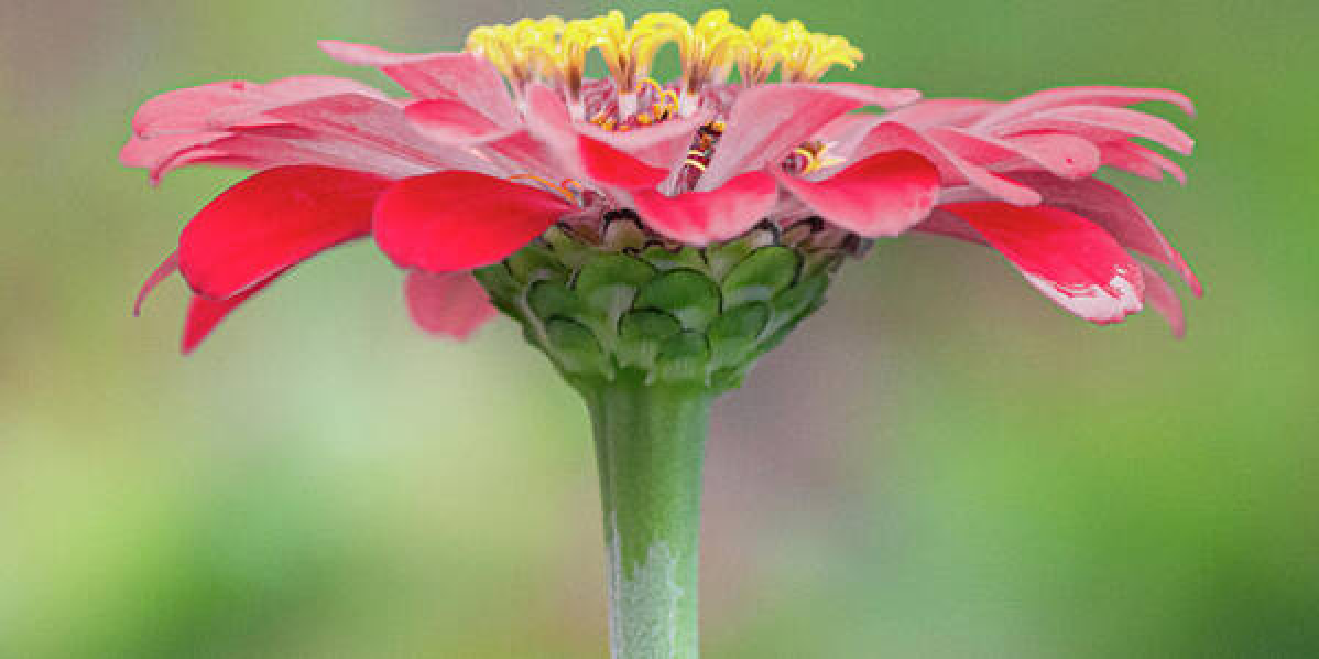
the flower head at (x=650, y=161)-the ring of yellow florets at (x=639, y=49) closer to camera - the flower head
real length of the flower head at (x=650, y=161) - 61 millimetres
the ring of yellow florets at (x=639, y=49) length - 26 millimetres
